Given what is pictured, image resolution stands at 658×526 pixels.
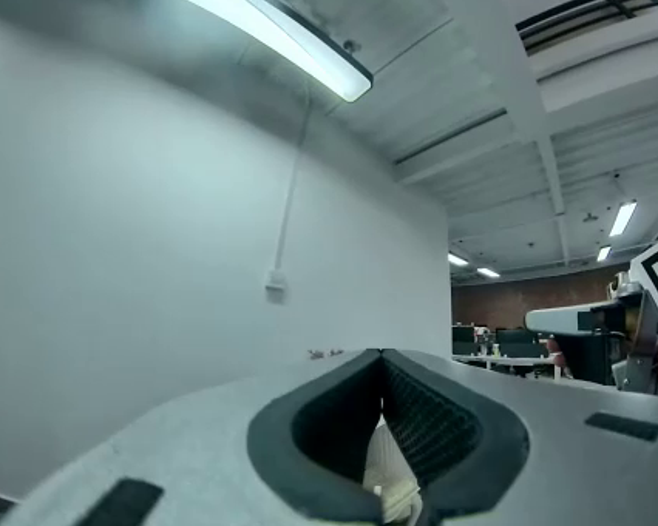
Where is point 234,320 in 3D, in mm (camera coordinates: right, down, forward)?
(-458, 276, 1113)

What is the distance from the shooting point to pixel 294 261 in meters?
1.341

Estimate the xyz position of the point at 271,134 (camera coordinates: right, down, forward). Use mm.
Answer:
(-385, -783, 1330)

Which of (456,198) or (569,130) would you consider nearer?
(569,130)

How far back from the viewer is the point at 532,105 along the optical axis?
862 mm

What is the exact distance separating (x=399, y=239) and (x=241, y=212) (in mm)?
1318

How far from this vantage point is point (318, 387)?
3.25 inches

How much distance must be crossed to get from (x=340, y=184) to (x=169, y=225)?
110.9 cm

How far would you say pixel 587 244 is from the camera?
117.96 inches

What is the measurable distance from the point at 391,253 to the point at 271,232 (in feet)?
3.347

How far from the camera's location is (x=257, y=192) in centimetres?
125.6

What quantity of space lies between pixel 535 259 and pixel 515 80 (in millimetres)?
5045

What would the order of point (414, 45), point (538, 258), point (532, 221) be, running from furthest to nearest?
point (538, 258) → point (532, 221) → point (414, 45)

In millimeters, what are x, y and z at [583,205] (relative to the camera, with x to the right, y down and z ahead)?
(3121, -643, 1782)

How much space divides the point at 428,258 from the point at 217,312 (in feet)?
6.305

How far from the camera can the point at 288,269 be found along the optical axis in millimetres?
1313

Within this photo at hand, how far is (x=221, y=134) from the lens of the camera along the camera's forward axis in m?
1.149

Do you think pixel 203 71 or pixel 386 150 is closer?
pixel 203 71

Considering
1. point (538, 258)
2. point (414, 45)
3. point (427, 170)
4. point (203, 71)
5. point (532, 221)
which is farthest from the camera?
point (538, 258)

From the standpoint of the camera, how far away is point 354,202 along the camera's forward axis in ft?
5.537

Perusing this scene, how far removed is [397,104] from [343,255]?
3.820 feet

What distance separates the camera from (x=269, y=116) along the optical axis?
1.327 metres

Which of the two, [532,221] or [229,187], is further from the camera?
[532,221]
